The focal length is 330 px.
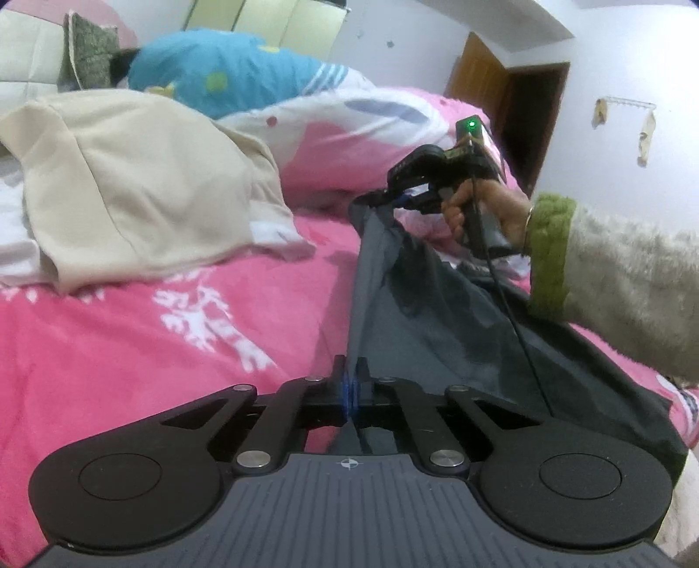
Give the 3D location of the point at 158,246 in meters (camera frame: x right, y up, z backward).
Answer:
(-0.198, 0.043, -0.293)

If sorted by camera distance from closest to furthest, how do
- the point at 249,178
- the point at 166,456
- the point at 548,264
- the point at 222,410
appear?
the point at 166,456 → the point at 222,410 → the point at 548,264 → the point at 249,178

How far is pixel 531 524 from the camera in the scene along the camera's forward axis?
3.8 cm

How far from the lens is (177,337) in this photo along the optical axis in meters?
0.209

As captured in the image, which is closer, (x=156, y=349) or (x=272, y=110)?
(x=156, y=349)

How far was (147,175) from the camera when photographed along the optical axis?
0.293 metres

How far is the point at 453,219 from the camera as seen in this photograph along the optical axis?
0.344 meters

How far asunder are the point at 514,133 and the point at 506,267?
2339 millimetres

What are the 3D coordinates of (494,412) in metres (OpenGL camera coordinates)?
(0.039, -0.034, -0.079)

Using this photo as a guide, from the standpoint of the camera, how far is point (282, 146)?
58.9 centimetres

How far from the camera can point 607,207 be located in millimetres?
1458

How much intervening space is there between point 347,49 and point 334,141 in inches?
86.15

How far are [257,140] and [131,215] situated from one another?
1.135 feet

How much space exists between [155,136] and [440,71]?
280.0 centimetres

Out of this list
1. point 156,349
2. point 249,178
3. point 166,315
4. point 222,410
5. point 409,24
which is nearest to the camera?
point 222,410

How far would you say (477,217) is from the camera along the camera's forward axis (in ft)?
1.068

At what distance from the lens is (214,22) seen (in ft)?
4.725

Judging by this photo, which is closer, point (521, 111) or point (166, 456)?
point (166, 456)

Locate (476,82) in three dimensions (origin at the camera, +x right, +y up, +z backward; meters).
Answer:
(1.038, 1.705, -2.183)

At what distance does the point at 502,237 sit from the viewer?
1.014ft

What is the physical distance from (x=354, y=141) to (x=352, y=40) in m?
2.216

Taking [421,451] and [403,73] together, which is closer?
[421,451]

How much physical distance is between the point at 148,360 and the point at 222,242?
0.695 ft
